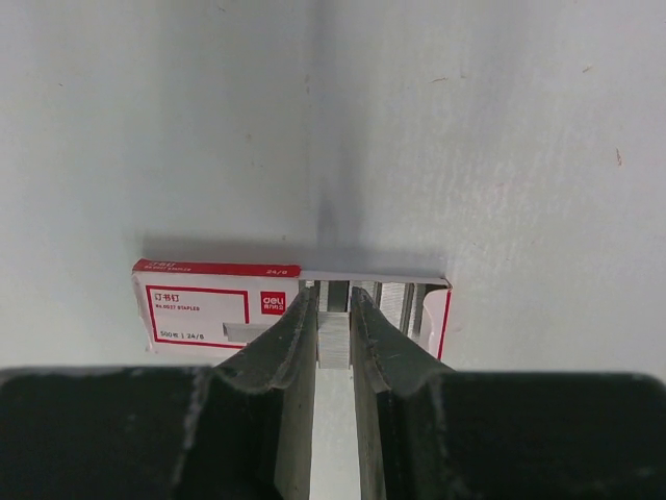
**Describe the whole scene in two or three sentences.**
A black two-fingered gripper reaches in from the bottom of the view over an open red-and-white box of deli staples. Silver strips of staples show in the open right part of the box, and a small silver block sits between the fingertips. The box lies on a pale, lightly marked surface that is otherwise mostly empty.

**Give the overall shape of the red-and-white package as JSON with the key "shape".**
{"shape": "rectangular"}

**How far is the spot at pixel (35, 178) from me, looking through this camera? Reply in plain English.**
It's roughly 163 millimetres from the lens.

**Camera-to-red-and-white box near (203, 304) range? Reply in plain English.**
Looks like 163 millimetres.

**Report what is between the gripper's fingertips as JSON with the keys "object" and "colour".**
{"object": "small block that looks like a strip of staples", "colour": "silver"}

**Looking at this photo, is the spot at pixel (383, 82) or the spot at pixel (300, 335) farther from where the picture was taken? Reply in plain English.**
The spot at pixel (383, 82) is deeper.

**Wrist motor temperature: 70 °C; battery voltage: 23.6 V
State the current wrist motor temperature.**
The wrist motor temperature is 70 °C.

